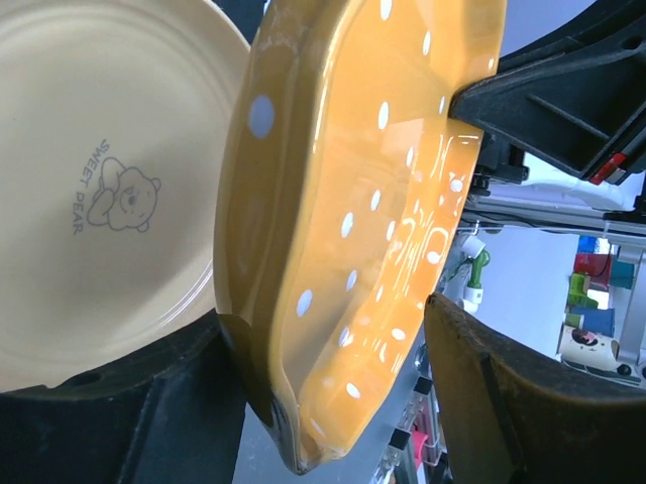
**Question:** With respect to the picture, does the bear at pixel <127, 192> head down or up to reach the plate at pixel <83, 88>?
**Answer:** Up.

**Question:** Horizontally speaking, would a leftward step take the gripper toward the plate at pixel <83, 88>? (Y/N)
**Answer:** Y.

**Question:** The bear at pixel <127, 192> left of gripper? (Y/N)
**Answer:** Y.

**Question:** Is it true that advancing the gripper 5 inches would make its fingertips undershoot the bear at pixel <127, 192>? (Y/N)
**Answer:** N.

